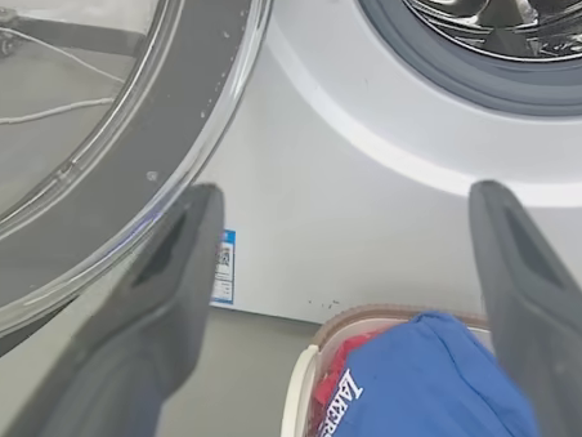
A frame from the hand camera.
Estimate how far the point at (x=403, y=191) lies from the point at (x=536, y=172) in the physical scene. Just about 11.8 cm.
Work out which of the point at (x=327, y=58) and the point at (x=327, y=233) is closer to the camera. The point at (x=327, y=58) is closer to the camera.
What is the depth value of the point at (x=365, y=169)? Roughly 55.3 cm.
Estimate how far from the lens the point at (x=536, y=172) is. That's 53.8 cm.
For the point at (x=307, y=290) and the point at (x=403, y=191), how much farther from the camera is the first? It's 11.1 cm farther away.
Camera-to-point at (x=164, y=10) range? About 34.4 cm from the camera.
